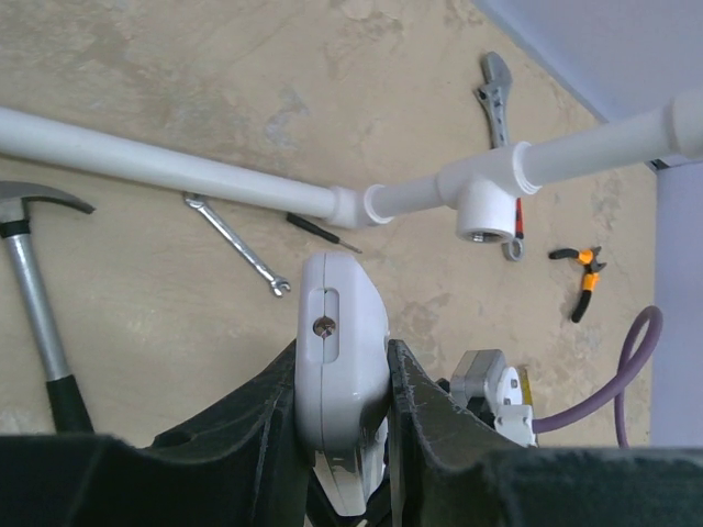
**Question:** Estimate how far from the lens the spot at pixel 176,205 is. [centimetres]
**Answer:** Around 34.4 cm.

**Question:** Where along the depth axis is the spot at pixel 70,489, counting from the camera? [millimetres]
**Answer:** Around 32 mm.

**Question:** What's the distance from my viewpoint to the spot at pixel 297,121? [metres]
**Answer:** Around 0.409 m.

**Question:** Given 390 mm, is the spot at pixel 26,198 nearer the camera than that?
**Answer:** Yes.

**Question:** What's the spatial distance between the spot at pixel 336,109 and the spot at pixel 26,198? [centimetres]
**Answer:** Around 25.4 cm.

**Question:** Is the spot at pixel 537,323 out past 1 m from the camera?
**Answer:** No.

